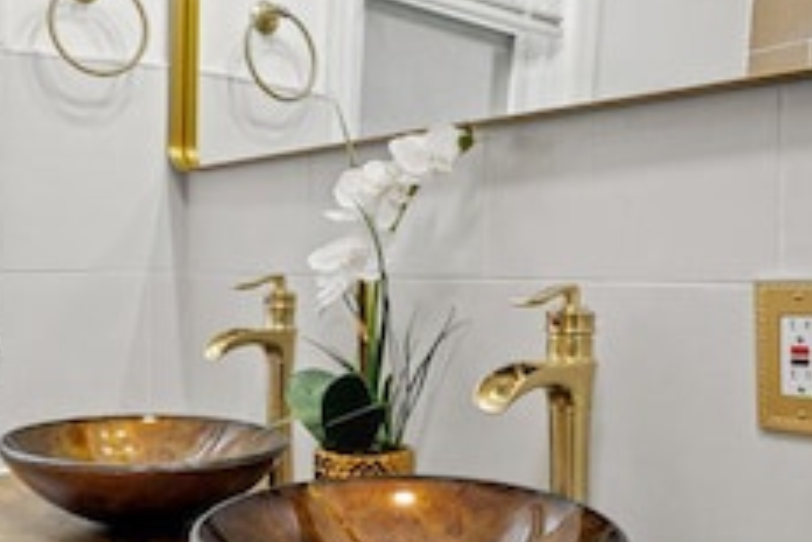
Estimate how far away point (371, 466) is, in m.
1.073
